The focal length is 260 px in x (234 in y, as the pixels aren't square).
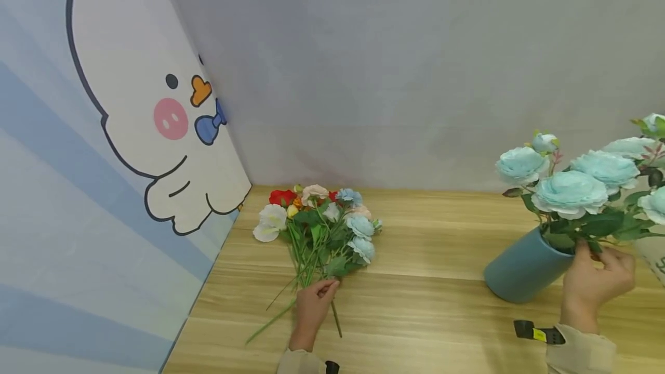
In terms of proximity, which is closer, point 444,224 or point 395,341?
point 395,341

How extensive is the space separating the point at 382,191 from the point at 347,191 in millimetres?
168

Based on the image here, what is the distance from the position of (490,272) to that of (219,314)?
582 mm

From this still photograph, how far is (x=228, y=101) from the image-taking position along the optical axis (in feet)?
2.162

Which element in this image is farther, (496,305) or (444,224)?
(444,224)

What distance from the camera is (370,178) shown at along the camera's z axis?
2.635 feet

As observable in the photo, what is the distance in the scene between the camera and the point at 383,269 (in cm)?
62.3

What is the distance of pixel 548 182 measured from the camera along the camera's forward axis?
381 mm

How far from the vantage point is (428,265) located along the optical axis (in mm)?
620

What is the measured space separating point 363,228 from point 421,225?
0.188 metres

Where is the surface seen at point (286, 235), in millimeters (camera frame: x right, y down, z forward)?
(-134, 140, 700)

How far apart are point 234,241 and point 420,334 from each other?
0.508 metres

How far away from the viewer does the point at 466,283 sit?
584 mm

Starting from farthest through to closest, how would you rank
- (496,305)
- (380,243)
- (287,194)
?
(287,194)
(380,243)
(496,305)

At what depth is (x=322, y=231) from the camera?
0.683 meters

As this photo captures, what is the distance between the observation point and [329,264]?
59.6cm

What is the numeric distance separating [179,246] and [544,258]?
2.198 feet

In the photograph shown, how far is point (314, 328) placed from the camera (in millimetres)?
467

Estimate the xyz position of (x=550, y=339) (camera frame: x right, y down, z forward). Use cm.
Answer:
(29.8, 23.3, 36.8)

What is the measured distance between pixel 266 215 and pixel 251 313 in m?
0.250

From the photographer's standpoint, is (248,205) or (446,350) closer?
(446,350)

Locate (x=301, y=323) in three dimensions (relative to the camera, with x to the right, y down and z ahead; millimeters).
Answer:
(-63, 266, 467)

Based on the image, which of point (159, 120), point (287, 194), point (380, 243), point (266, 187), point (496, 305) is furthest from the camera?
point (266, 187)
